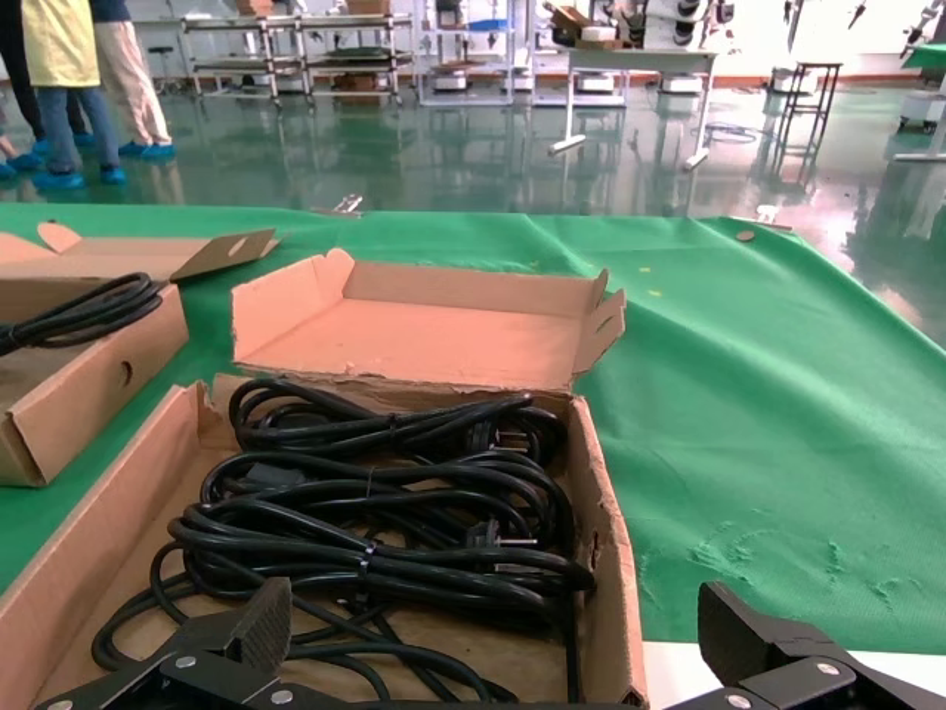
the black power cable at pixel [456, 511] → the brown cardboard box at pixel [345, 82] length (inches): 220
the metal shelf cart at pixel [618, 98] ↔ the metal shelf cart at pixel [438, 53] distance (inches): 62
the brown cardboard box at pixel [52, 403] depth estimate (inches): 13
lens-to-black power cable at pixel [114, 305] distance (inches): 16
